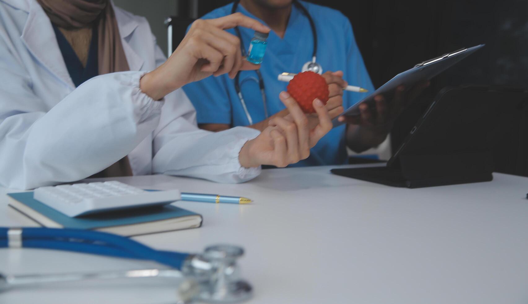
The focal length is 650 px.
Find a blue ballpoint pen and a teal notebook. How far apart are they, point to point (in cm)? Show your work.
Blue ballpoint pen: at (214, 198), depth ≈ 77.5 cm
Teal notebook: at (109, 220), depth ≈ 64.1 cm
Difference across the image ≈ 9.4 cm
Depth difference = 77.5 - 64.1 = 13.4 cm
Straight-line distance = √(difference across the image² + depth difference²) = √(9.4² + 13.4²) = 16.4 cm
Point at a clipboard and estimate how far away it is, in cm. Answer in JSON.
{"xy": [412, 77], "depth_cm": 92.3}
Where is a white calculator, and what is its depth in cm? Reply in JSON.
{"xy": [101, 198], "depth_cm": 63.5}
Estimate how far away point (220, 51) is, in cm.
87.0
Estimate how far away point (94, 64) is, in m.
1.123
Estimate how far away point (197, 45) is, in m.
0.847
